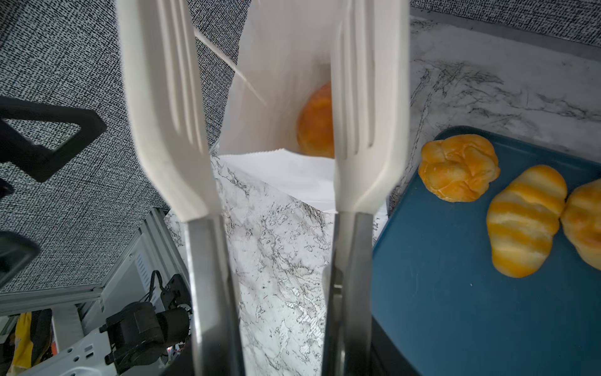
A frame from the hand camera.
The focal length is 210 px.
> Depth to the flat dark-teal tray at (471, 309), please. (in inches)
10.5
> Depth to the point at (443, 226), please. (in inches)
11.8
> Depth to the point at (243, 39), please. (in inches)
7.3
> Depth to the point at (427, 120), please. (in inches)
13.7
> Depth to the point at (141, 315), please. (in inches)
14.4
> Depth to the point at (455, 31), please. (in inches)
14.3
